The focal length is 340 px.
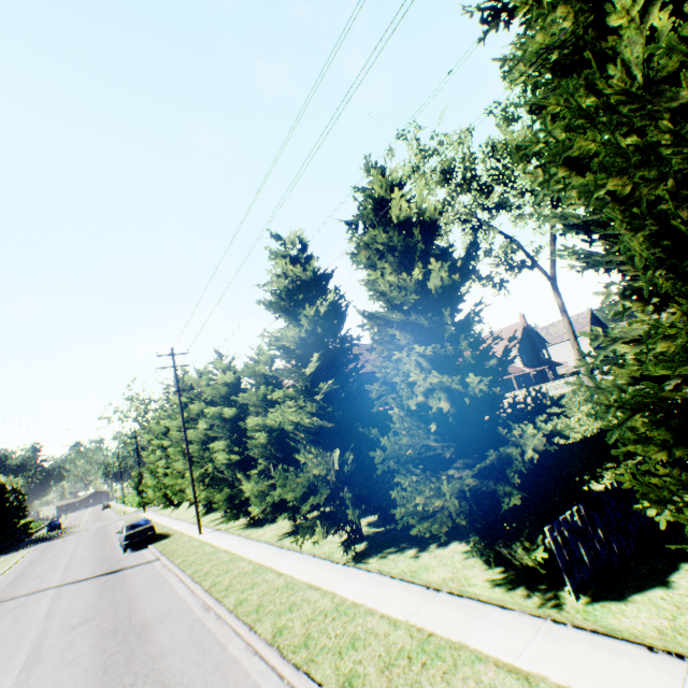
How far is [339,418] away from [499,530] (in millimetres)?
6144

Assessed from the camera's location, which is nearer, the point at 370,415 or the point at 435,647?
the point at 435,647

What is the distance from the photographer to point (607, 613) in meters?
5.52

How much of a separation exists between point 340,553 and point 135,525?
18.6m

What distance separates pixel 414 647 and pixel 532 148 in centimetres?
864

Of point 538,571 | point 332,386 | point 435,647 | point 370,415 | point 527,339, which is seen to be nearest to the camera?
point 435,647

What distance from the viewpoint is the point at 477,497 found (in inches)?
313

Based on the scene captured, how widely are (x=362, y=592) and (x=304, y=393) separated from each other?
6125 millimetres

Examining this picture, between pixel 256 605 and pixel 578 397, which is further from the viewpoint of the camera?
pixel 578 397

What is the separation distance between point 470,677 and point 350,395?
26.9 feet

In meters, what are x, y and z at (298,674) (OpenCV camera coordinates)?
(-0.79, 5.70, 5.93)

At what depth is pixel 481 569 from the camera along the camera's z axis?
795cm

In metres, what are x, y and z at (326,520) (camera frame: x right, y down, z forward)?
(-0.61, 6.07, 11.80)

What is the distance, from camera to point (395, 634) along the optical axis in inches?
247

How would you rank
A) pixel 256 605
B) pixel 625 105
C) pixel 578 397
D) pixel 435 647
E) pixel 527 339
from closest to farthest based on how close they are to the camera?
1. pixel 625 105
2. pixel 435 647
3. pixel 256 605
4. pixel 578 397
5. pixel 527 339

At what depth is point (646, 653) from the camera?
4.50m

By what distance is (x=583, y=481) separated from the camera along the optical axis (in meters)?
7.30

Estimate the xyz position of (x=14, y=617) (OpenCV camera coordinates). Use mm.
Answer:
(-13843, 11495, 14453)

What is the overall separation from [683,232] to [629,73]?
2.27m

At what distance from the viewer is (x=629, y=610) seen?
546 cm

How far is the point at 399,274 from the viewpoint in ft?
29.7

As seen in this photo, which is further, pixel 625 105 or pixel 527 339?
pixel 527 339

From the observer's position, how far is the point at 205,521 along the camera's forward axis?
25219 millimetres
